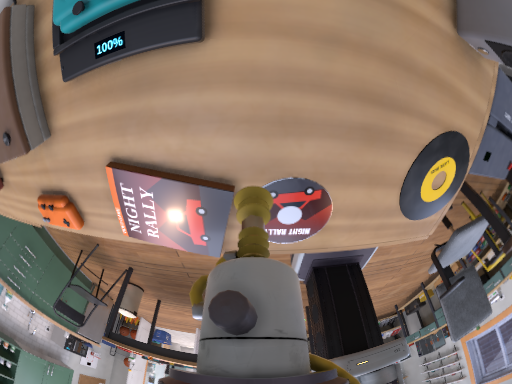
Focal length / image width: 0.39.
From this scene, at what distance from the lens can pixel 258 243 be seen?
92mm

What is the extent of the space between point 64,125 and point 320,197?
1.197 ft

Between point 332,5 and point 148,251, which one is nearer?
point 332,5

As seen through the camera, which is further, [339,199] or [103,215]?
[103,215]

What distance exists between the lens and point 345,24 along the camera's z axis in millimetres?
122

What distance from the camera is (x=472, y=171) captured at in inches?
9.55

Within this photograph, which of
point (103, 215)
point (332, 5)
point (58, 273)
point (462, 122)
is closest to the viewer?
point (332, 5)

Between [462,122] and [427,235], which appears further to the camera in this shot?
[427,235]

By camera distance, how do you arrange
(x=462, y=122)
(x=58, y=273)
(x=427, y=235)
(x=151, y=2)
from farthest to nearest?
(x=58, y=273) → (x=427, y=235) → (x=462, y=122) → (x=151, y=2)

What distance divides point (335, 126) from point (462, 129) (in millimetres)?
230

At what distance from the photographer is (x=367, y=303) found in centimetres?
78.8

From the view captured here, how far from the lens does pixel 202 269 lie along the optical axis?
148.5 cm

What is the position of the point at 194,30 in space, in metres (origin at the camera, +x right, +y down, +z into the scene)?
(-0.050, -0.130, 0.116)

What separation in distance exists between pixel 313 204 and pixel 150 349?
1.62 meters

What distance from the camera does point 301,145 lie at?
0.20 m

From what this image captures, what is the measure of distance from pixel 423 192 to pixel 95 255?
2408 millimetres

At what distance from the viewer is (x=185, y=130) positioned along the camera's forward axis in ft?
0.62

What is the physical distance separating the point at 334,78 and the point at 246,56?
85 millimetres

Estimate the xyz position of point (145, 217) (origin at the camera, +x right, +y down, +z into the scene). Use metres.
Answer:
(-0.155, 0.036, 0.246)

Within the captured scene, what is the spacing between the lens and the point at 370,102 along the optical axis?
167mm

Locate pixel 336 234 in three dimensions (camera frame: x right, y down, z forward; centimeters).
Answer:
(12.6, 6.7, 28.8)

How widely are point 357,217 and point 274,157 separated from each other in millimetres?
162

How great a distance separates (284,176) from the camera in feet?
0.73
